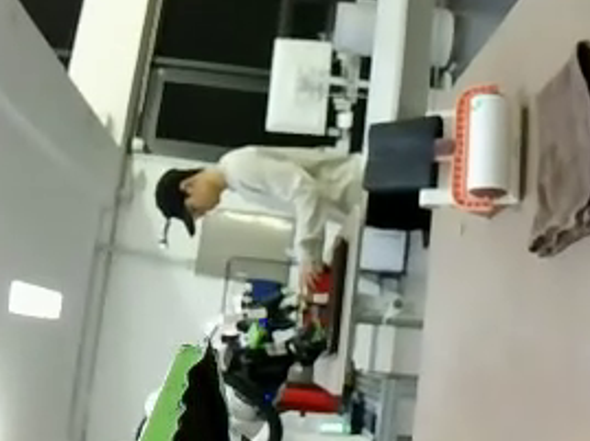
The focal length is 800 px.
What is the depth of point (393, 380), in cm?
245.8
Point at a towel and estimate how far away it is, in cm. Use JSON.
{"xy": [569, 115], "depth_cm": 64.7}
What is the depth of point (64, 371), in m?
5.20
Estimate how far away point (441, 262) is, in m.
1.14
